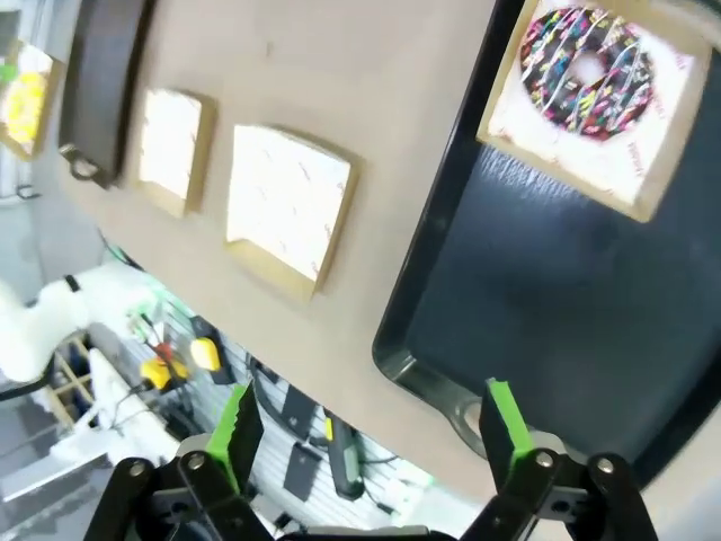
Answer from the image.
Assess if pixel 78,266 is at a larger distance from the camera than pixel 274,189. Reply YES or NO. -> YES
How far away from the viewer does pixel 696,374 sit? -> 24.7 cm
What distance separates pixel 541,150 from the camera? -> 25.6 cm
Estimate the distance from the camera to pixel 522,251. -> 30.2 cm
Report the depth value at pixel 263,303. -> 46.5 cm
How much distance separates the camera from pixel 684,88? -> 18.9 cm
Tell me the distance between pixel 696,374 and pixel 78,266. -> 345.4 cm
